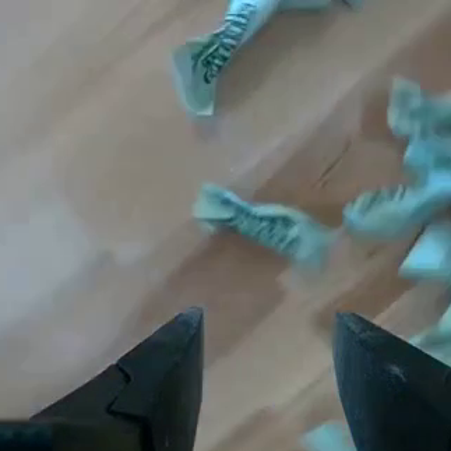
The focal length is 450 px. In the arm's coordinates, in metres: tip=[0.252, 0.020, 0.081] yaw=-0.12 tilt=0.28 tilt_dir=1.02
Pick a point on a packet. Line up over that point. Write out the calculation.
Packet: at (264, 228)
Where the gripper would land: (234, 280)
Error right in the image ≈ 0.011 m
Error up in the image ≈ 0.023 m
Image right, in the arm's axes = (cos(yaw), sin(yaw)) = (cos(-0.12), sin(-0.12)) = (0.993, -0.120)
Image up, in the arm's axes = (-sin(yaw), cos(yaw)) = (0.120, 0.993)
Move = error right · image right + error up · image up = 0.011 · (0.993, -0.120) + 0.023 · (0.120, 0.993) = (0.014, 0.022) m
Goal = tip + move = (0.252, 0.020) + (0.014, 0.022) = (0.266, 0.042) m
Length of the move = √(0.014² + 0.022²) = 0.026 m
Lined up before the move (within 0.02 m)? 0.026 ≥ 0.02, so no
